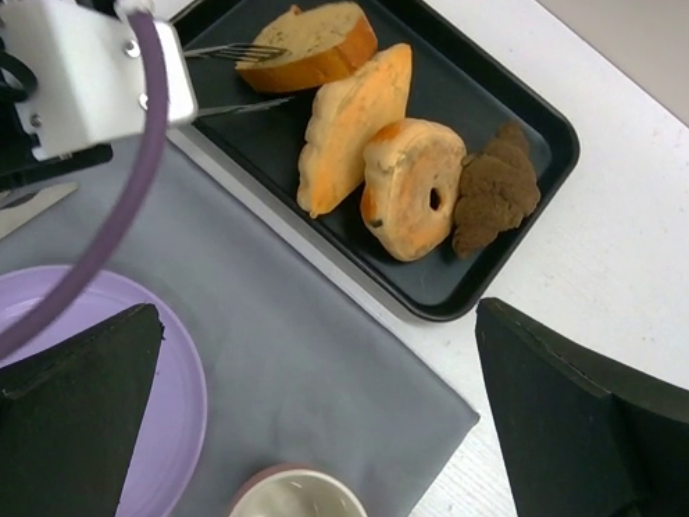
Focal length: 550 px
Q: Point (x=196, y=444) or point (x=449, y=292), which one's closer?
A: point (x=196, y=444)
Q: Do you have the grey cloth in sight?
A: Yes.
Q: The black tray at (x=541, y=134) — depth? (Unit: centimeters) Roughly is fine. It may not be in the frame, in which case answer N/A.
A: 51
